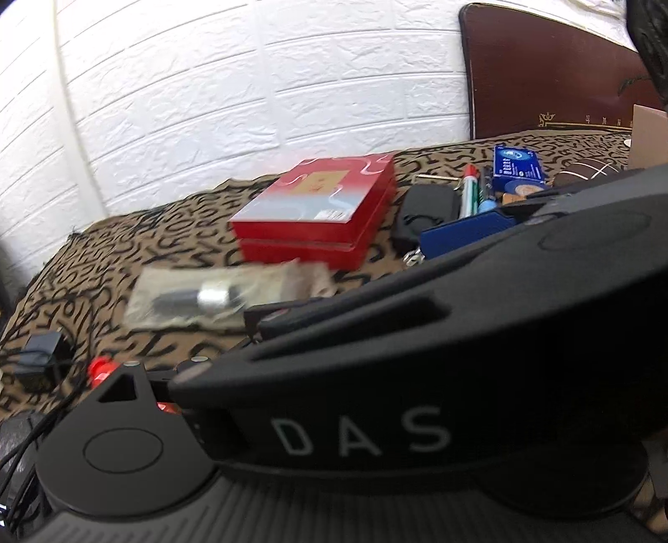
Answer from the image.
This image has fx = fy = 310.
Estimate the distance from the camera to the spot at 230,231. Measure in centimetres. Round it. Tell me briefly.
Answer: It's about 28 centimeters away.
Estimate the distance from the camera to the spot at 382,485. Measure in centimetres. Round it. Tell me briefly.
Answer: It's about 4 centimeters away.
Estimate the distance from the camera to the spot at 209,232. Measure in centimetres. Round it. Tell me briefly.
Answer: It's about 29 centimeters away.
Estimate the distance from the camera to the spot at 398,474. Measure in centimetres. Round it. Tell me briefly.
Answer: It's about 4 centimeters away.
